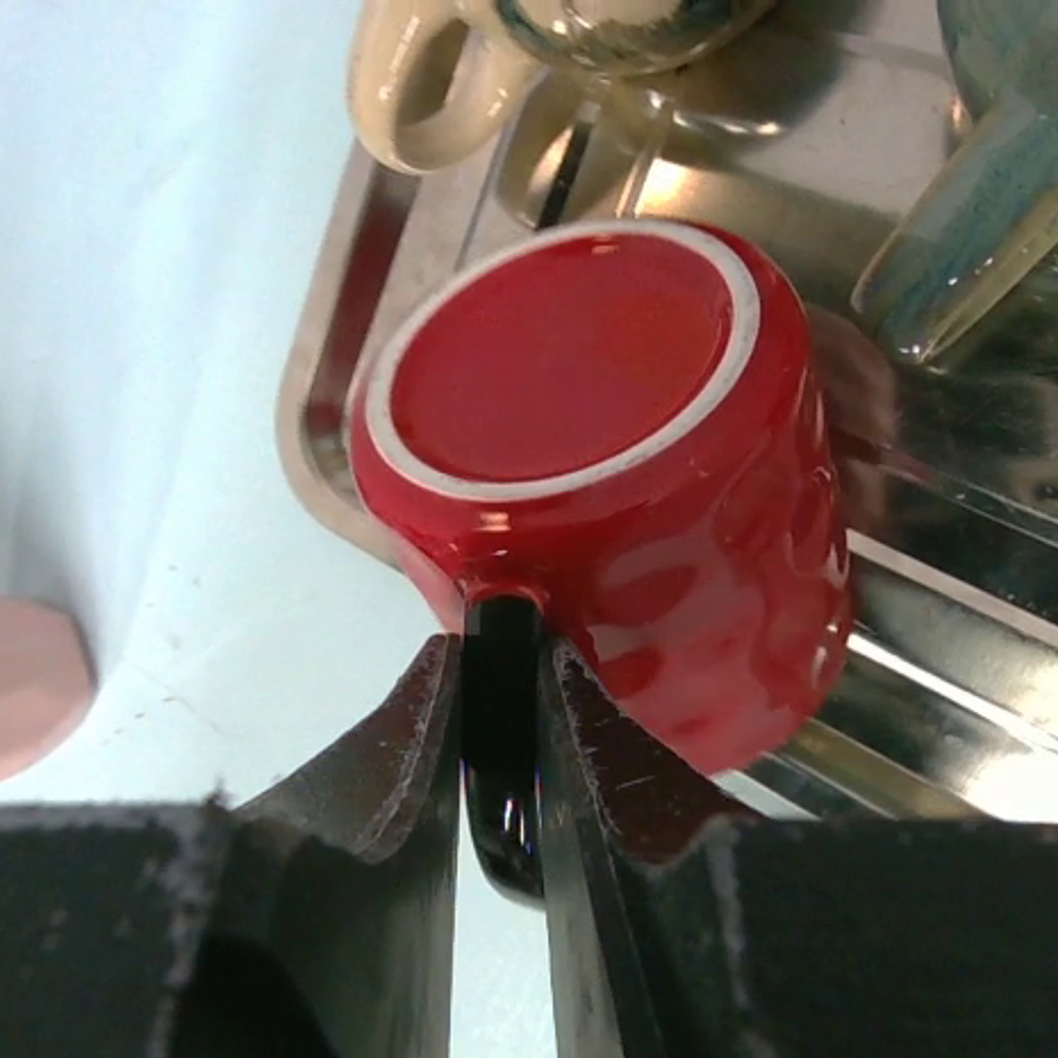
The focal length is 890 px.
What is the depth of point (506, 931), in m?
0.281
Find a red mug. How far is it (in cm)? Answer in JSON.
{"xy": [592, 433], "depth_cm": 13.4}
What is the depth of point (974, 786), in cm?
21.1
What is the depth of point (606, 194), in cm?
23.9
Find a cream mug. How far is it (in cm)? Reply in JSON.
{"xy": [585, 35], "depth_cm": 18.6}
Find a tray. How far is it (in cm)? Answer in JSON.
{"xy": [1036, 672], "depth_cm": 20.3}
